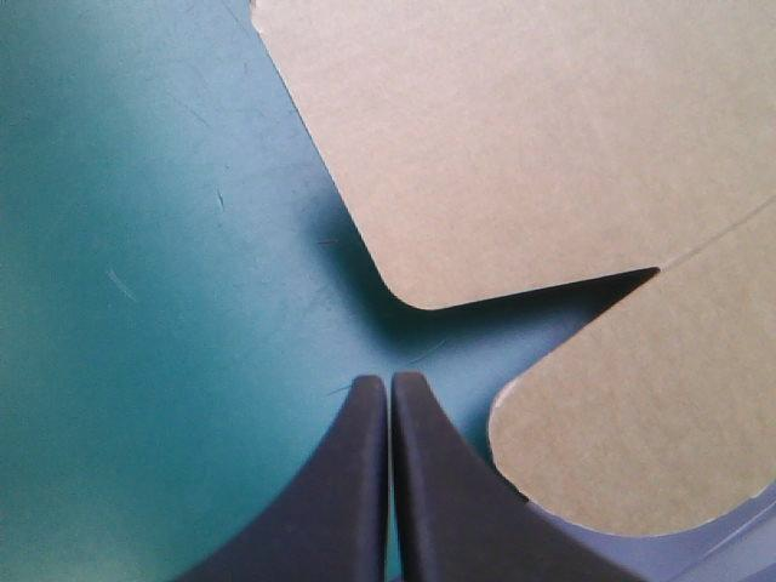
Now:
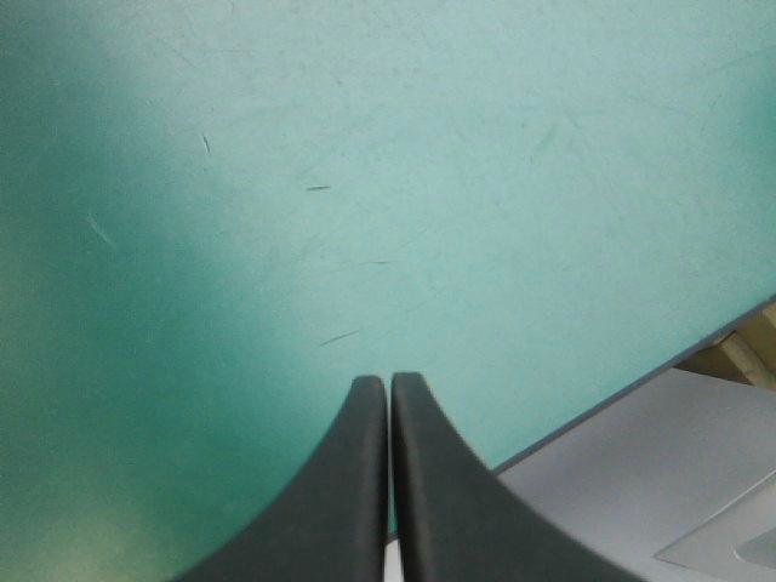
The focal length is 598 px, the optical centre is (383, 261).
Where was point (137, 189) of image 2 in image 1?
[155, 244]
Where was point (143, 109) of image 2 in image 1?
[161, 167]
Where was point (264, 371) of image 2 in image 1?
[275, 420]
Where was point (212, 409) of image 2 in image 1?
[226, 457]
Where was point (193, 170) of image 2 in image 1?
[208, 225]
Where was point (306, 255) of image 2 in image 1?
[314, 307]
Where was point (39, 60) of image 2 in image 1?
[62, 119]
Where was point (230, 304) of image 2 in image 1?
[243, 356]
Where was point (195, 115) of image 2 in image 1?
[210, 173]
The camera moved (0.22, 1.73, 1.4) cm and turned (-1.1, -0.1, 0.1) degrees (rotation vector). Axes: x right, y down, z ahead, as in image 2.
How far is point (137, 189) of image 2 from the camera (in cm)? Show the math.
Match in image 1: (155, 244)
Lens distortion: small
Without the rotation = (155, 244) rotated by (1.1, 0.1, -0.1) degrees = (156, 233)
Shift in y = 233 - 189 = 44 px
Pixels from centre = 233 - 261 = -28 px
Depth = (focal length * move down - pixels from centre * move ahead) / shift = (598 * 1.73 - (-28) * 1.4) / 44 = (1034.54 - (-39.2)) / 44 = 1073.74 / 44 = 24.4 cm
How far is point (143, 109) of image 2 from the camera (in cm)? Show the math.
Match in image 1: (161, 167)
Lens distortion: small
Without the rotation = (161, 167) rotated by (1.1, 0.1, -0.1) degrees = (161, 156)
Shift in y = 156 - 109 = 47 px
Pixels from centre = 156 - 261 = -105 px
Depth = (focal length * move down - pixels from centre * move ahead) / shift = (598 * 1.73 - (-105) * 1.4) / 47 = (1034.54 - (-147)) / 47 = 1181.54 / 47 = 25.1 cm
